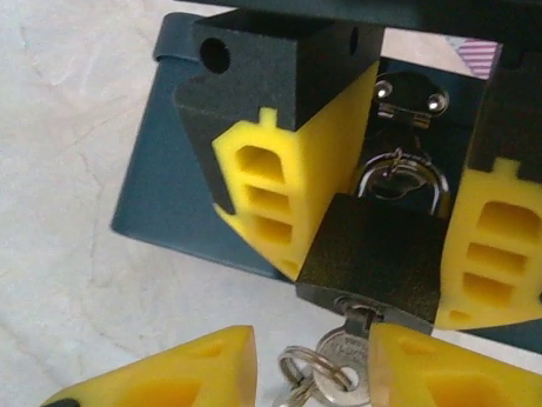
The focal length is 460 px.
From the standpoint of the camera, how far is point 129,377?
7.4 centimetres

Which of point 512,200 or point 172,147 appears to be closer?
point 512,200

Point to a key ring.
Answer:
(296, 375)

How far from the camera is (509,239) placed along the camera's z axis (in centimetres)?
7.6

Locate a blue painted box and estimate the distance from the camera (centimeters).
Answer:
(168, 187), 14.6 centimeters

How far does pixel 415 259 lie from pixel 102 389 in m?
0.066

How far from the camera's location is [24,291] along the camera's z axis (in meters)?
0.235

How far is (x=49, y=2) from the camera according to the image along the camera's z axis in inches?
13.49

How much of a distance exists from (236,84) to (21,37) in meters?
0.303

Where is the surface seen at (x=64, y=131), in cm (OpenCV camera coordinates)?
(-12.7, -4.5, 29.1)

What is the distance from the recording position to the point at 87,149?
0.290 metres

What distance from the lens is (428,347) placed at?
79 millimetres

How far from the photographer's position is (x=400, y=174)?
4.76 inches

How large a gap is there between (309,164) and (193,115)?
0.078 ft

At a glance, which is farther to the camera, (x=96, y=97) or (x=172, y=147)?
(x=96, y=97)

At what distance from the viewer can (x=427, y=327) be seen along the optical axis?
0.098 meters

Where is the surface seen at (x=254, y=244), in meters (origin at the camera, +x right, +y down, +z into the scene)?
(-0.004, 0.010, 0.113)

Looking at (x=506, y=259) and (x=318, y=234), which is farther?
(x=318, y=234)

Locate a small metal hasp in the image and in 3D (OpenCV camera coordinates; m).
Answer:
(410,104), at (0.039, -0.028, 0.126)

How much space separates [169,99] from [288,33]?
84 millimetres
